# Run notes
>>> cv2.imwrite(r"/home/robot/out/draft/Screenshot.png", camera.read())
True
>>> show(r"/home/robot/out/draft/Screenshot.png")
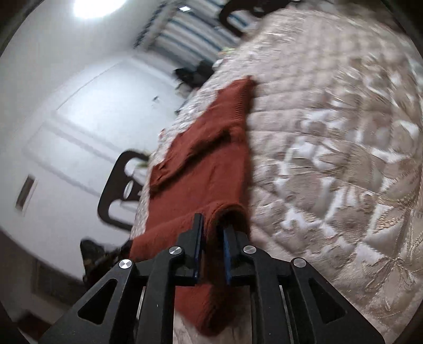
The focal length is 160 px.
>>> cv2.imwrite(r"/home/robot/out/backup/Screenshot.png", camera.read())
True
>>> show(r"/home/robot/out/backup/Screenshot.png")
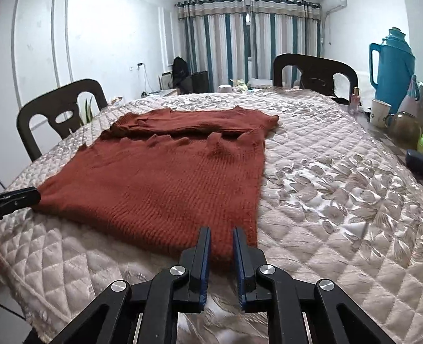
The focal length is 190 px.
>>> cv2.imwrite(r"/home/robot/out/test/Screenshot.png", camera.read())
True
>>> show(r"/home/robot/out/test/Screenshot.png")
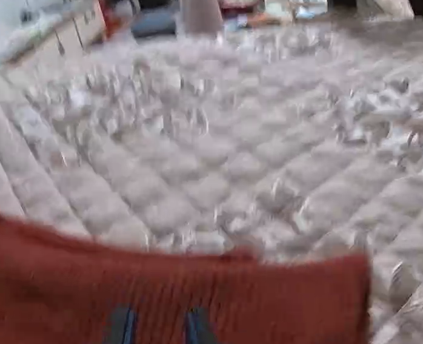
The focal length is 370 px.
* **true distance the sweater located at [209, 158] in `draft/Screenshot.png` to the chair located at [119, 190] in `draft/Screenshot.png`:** 606mm.
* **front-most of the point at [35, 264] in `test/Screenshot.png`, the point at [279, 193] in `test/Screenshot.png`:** The point at [35, 264] in `test/Screenshot.png`.
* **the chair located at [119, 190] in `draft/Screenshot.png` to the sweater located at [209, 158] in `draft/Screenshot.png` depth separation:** 433mm.
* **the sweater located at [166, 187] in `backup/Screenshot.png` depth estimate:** 189mm.
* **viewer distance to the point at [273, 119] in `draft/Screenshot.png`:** 164mm.
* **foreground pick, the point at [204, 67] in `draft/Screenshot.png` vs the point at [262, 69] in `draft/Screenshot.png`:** The point at [262, 69] in `draft/Screenshot.png`.
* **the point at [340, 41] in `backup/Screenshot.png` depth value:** 2305mm.
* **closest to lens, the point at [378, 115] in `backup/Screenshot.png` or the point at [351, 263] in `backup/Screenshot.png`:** The point at [351, 263] in `backup/Screenshot.png`.
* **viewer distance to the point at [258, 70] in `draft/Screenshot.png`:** 247mm.
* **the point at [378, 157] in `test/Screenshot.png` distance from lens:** 246mm.
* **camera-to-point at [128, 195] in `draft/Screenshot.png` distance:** 693mm.
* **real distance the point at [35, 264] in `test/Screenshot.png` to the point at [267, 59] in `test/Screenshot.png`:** 318mm.
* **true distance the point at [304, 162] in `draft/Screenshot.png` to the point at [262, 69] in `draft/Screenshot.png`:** 224mm.
